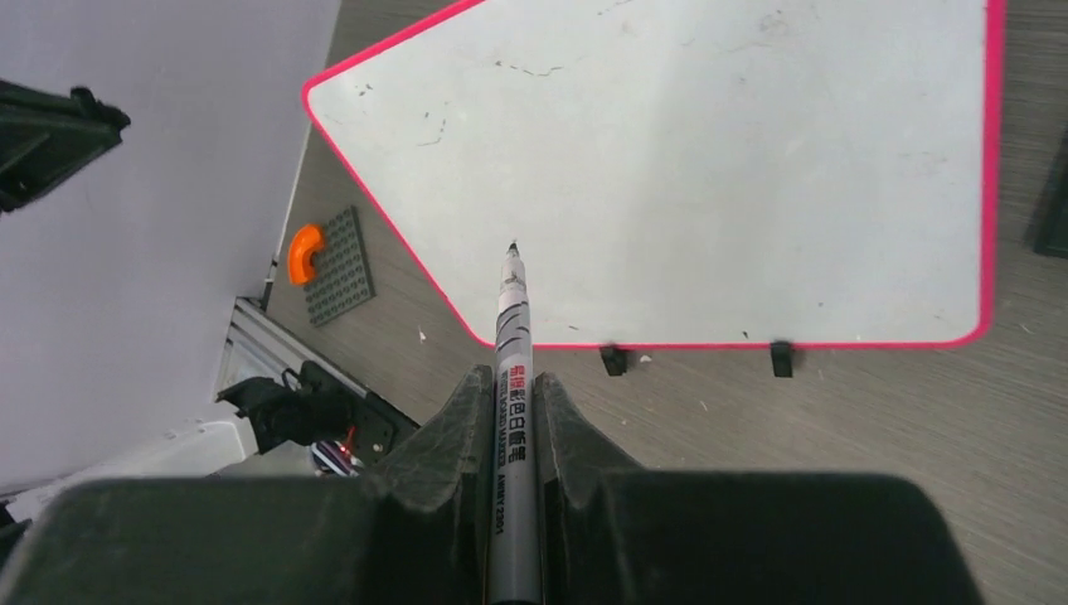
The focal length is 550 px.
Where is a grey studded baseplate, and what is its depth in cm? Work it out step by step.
Location: (339, 290)
Opposite edges: (323, 226), (343, 312)
Size in pixels = sqrt((343 - 323)^2 + (312 - 226)^2) = 88 px
Real size ≈ 12.4 cm
Depth = focal length * real size / size in pixels = 550 * 12.4 / 88 = 77.5 cm
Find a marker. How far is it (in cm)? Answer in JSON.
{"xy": [513, 528], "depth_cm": 9.8}
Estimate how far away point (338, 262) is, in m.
0.73
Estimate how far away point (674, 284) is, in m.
0.40
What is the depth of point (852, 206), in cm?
30.4
